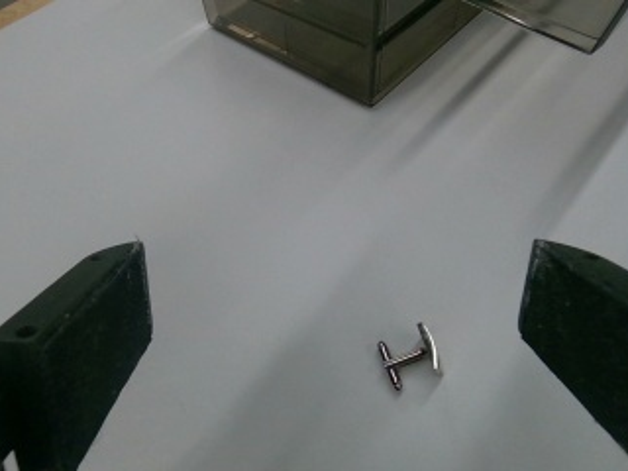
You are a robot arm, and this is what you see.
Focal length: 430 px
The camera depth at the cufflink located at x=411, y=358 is 22.1 centimetres.
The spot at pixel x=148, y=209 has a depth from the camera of 28.0 centimetres.
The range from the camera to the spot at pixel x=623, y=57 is 40.7 centimetres.
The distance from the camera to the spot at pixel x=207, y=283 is 24.6 centimetres.
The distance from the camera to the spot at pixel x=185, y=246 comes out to 26.2 centimetres.
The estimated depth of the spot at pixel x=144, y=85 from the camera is 36.8 centimetres.
